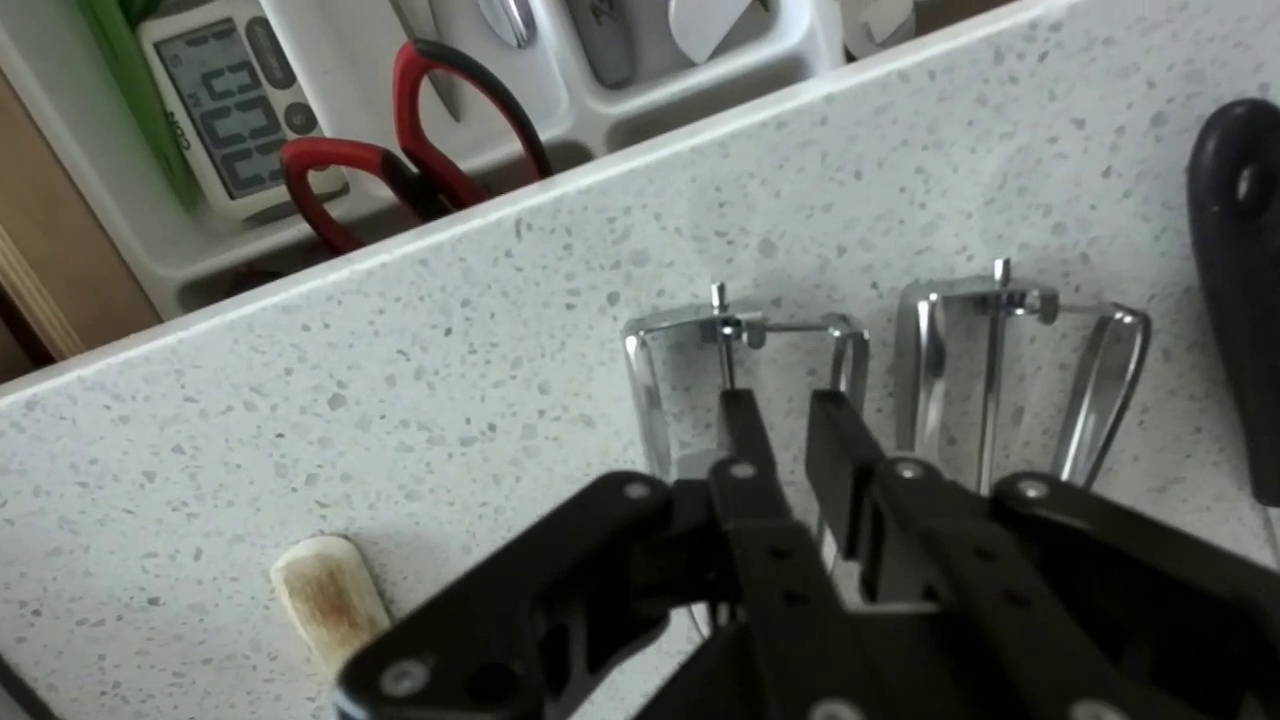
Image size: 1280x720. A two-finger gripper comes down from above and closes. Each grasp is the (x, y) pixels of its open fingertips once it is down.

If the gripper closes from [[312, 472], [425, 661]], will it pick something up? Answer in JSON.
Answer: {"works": false, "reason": "slips"}

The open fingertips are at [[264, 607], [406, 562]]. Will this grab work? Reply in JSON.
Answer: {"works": true}

